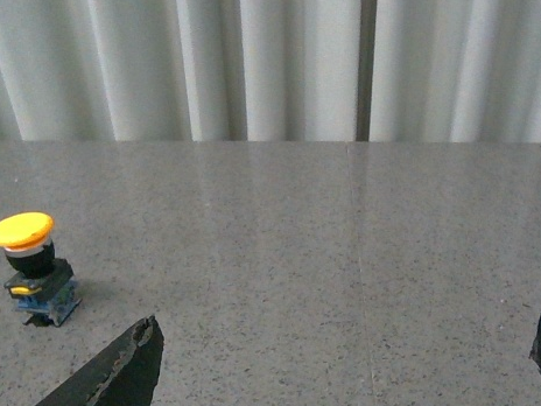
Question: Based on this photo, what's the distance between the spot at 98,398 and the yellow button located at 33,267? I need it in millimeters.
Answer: roughly 283mm

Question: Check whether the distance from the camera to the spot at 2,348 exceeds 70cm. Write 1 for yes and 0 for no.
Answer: 0

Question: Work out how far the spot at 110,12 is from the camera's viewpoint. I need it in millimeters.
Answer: roughly 631mm

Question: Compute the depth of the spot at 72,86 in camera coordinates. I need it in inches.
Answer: roughly 28.2in

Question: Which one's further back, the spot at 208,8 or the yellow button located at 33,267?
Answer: the spot at 208,8

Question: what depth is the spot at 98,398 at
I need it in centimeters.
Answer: roughly 7.3cm

